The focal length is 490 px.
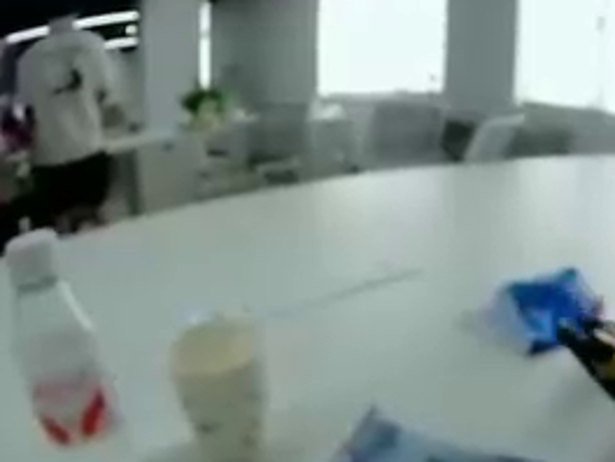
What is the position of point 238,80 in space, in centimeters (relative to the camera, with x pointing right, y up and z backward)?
(-93.1, 191.6, -608.9)

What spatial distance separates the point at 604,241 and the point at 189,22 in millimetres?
5676

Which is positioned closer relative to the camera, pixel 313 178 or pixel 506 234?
pixel 506 234

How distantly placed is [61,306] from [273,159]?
290.8 centimetres

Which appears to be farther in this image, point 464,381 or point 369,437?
point 464,381

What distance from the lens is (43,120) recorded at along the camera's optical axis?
2.248 meters

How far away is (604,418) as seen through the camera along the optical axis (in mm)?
300

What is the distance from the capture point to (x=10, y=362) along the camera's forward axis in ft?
1.547

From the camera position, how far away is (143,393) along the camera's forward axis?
39.6 centimetres

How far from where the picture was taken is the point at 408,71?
11.777 feet

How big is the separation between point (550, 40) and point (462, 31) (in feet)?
2.246

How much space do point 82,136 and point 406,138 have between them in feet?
5.652

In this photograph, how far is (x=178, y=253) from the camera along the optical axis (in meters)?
0.765

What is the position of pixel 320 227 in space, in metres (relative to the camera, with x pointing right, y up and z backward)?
(0.021, 0.006, -0.826)

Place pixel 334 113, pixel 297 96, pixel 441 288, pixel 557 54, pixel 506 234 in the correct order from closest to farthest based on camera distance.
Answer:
pixel 441 288 → pixel 506 234 → pixel 557 54 → pixel 334 113 → pixel 297 96

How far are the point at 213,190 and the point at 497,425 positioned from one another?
3.002 metres

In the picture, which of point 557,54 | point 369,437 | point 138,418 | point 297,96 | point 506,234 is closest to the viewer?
point 369,437

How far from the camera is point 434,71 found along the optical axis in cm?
335.9

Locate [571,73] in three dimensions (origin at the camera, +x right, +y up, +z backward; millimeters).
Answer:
(1413, 965, -2428)

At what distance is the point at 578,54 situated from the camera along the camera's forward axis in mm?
2359

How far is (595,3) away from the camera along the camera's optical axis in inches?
86.35

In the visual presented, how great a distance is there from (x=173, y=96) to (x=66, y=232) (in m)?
3.551

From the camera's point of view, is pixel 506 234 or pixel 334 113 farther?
pixel 334 113
